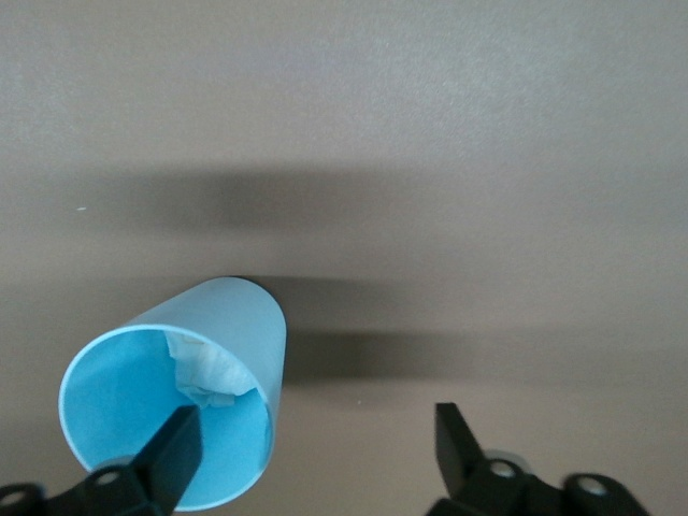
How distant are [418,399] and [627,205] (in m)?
0.15

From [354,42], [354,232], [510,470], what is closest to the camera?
[510,470]

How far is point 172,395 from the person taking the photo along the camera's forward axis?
20.5 cm

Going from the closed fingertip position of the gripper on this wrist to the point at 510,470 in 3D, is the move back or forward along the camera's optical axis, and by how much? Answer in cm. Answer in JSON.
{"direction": "back", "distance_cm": 6.1}

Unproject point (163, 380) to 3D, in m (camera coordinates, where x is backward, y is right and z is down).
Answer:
(-0.205, -0.090, 0.060)

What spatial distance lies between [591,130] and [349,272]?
0.433ft

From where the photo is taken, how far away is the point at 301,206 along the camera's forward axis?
20.6 cm

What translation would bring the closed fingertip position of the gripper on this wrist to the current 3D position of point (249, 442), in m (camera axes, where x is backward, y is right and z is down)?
(-0.010, -0.030, 0.017)

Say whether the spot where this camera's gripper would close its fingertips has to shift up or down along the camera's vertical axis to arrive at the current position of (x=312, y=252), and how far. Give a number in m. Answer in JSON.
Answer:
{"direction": "up", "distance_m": 0.064}

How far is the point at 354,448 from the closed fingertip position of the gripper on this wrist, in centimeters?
9.8

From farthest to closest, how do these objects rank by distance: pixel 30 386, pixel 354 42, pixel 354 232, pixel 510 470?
pixel 30 386 → pixel 354 232 → pixel 354 42 → pixel 510 470

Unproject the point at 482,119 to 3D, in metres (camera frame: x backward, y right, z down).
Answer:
(-0.191, 0.062, -0.065)

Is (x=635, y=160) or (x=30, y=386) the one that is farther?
(x=30, y=386)

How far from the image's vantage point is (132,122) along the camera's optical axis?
19.7 cm

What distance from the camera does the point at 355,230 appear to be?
208 millimetres

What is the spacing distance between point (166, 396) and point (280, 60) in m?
0.17

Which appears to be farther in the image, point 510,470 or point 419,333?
point 419,333

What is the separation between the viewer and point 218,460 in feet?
0.56

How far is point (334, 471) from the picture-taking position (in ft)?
0.82

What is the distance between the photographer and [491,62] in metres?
0.18

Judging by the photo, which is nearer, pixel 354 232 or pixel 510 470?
pixel 510 470

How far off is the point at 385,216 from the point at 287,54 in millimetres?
87

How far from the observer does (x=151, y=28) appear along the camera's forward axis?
7.31 inches

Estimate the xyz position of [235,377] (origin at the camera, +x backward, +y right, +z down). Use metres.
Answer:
(-0.209, -0.056, 0.060)

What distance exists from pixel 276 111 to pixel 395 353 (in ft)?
0.45

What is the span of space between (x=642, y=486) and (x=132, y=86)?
0.35 m

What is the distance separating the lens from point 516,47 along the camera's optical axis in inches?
7.17
